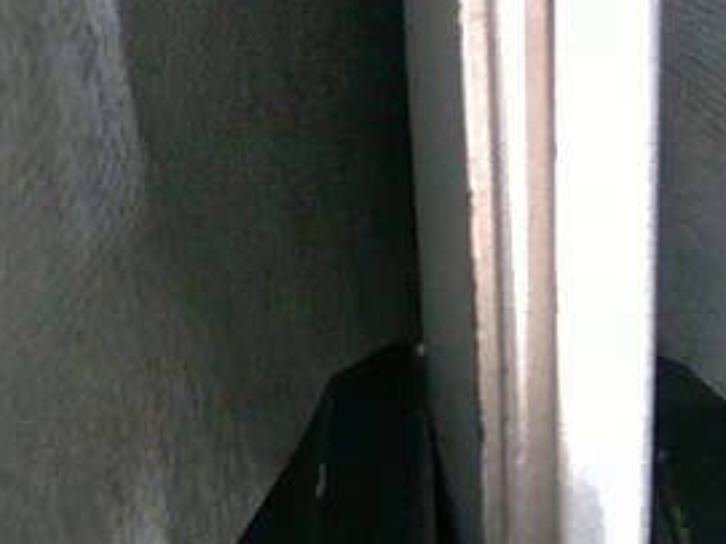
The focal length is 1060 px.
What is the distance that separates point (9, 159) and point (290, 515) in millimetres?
32

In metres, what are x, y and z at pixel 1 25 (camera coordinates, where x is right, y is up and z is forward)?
(-0.025, 0.017, 0.074)

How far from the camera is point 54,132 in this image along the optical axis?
7.9 centimetres

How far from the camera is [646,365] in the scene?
61 mm

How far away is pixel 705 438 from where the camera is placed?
0.237ft

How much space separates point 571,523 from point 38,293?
1.68 inches

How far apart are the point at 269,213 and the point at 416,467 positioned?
0.133ft

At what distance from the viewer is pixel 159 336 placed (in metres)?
0.09

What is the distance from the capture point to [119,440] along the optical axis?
90 millimetres

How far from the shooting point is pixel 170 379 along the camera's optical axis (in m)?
0.10

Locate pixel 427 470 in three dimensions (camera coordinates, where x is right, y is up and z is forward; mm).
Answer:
(4, -13, 71)

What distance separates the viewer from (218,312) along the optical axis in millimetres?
100

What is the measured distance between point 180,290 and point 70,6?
0.03 meters

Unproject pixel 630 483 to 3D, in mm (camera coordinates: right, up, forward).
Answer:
(16, -12, 62)

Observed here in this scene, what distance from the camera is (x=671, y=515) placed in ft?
0.22

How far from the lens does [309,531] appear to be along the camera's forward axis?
0.07 metres

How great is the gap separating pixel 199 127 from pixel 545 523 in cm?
4.9

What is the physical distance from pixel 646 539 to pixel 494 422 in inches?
0.48
